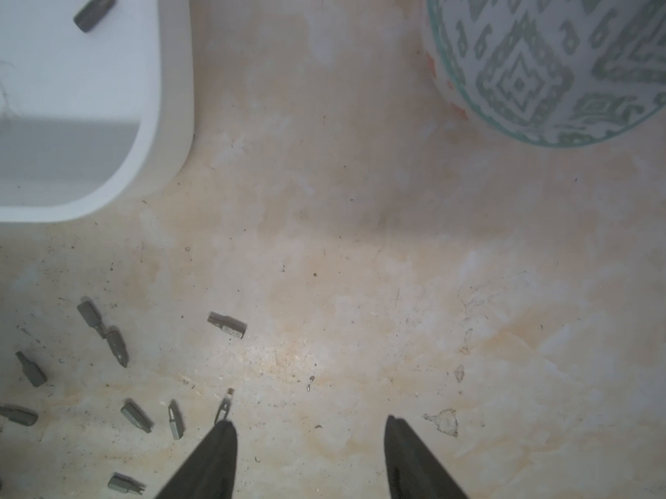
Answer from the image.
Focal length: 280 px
left or right of the jaws: the grey-green patterned bowl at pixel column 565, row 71
Tell me briefly. Right, I think.
If the hand keeps moving straight where it points, how far until the fingertips are level with the grey-green patterned bowl? No need to be exact. Tell me briefly. The grey-green patterned bowl: 0.10 metres.
by how far is the grey-green patterned bowl above or below the gripper axis in the wrist cam image
No need to be exact. Tell me briefly. 0.10 metres up in the wrist view.
